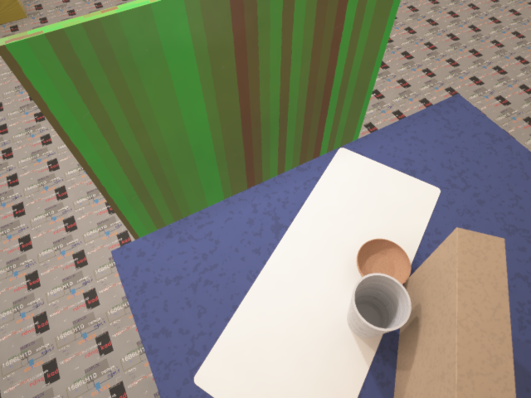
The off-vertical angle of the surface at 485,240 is 90°.
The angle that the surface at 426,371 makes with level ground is 90°.
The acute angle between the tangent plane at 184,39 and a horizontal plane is 90°.
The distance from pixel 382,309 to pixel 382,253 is 10.5 centimeters.
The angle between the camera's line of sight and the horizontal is 58°.
